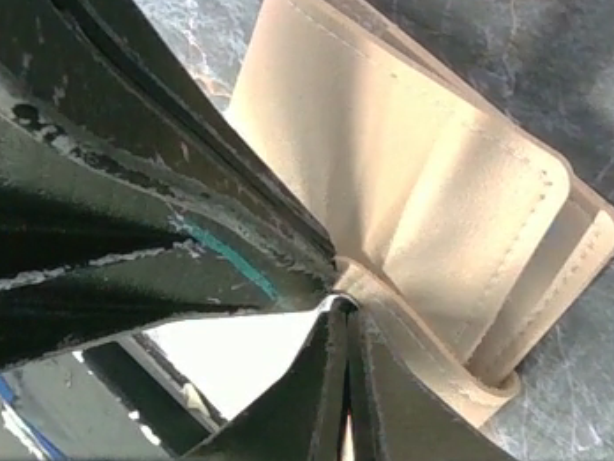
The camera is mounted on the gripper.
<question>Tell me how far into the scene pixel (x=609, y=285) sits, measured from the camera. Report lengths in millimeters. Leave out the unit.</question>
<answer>130</answer>
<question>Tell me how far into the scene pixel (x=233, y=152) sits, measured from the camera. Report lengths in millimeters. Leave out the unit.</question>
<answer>119</answer>
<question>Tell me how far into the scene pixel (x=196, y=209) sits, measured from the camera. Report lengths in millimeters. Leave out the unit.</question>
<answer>108</answer>
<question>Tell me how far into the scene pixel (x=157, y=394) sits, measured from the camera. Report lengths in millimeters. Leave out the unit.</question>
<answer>259</answer>
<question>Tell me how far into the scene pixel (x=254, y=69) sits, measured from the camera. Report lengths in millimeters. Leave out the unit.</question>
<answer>152</answer>
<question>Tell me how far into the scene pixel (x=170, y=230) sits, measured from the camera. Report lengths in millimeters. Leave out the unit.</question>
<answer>117</answer>
